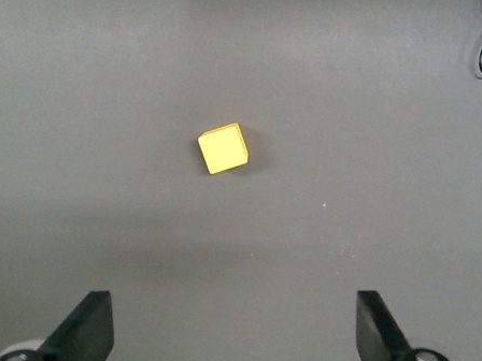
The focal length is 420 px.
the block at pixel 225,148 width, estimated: 0.057 metres.
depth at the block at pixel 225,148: 0.524 metres.
